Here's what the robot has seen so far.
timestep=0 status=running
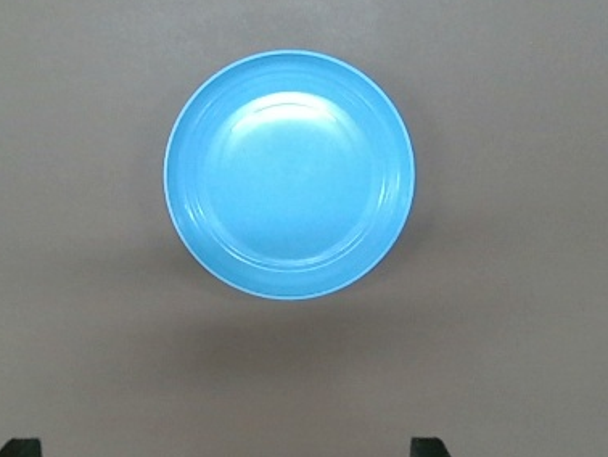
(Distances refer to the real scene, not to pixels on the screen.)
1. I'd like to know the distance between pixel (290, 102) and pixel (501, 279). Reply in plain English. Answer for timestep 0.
My estimate is 23.1cm.
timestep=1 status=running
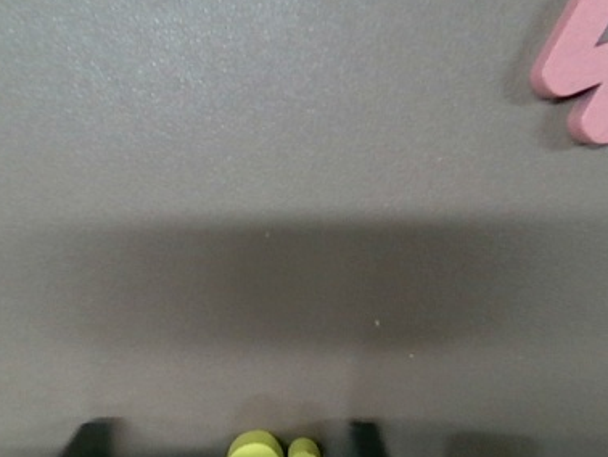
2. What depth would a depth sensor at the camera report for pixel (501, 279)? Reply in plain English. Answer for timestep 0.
The depth is 53.7cm.
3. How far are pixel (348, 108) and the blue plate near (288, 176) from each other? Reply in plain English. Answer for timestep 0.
Straight line: 7.2cm.
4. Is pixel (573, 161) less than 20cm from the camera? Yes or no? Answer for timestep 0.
no
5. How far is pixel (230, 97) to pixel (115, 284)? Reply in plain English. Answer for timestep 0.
It comes to 18.6cm.
